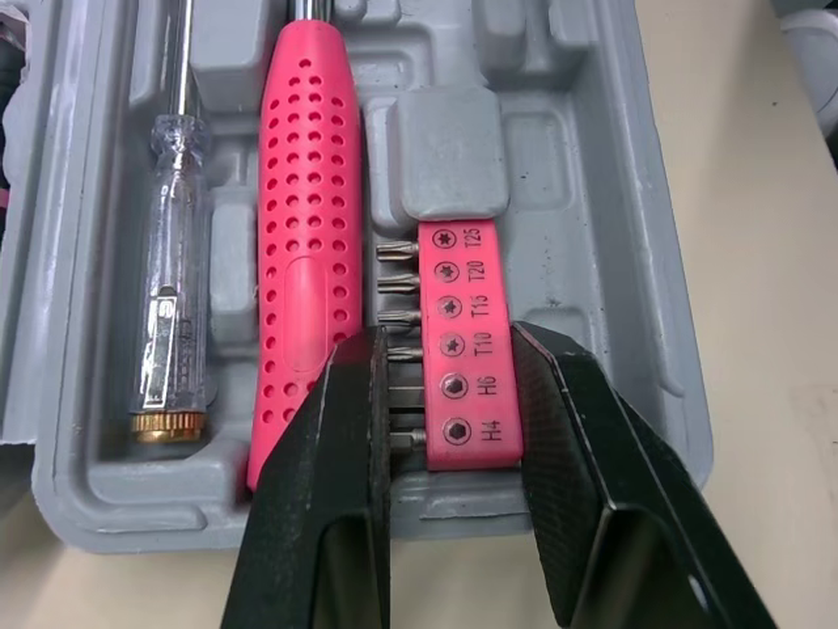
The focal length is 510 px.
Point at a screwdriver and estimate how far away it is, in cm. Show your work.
Location: (309, 130)
Opposite edges: (258, 243), (360, 246)
Span in pixels = √((360 − 258)² + (246 − 243)²) = 102 px
Physical span ≈ 2.0 cm
Depth = focal length × physical span ÷ span in pixels = 510 × 2.0 ÷ 102 = 10.0 cm
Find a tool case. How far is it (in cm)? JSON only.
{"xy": [521, 95], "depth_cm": 12.1}
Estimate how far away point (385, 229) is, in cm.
10.5
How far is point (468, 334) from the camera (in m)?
0.093
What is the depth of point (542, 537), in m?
0.078
